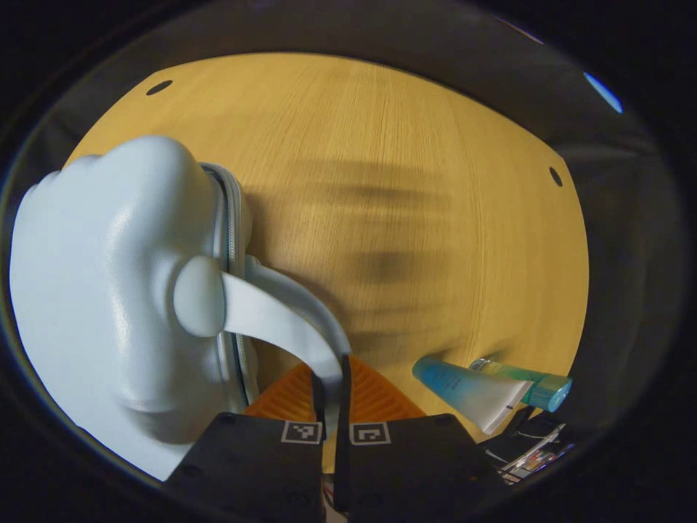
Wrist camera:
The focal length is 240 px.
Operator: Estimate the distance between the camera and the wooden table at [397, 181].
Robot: 225 mm.
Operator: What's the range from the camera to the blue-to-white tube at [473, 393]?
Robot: 126 mm.
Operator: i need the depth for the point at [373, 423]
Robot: 67 mm.
